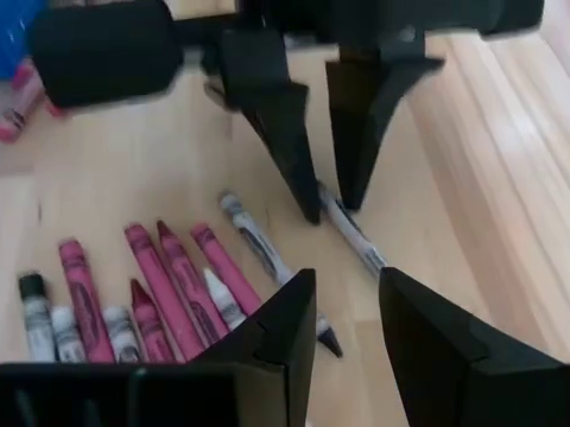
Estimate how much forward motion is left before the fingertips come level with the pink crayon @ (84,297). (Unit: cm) 3.4 cm
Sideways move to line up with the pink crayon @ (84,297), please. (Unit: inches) left by 4.0 in
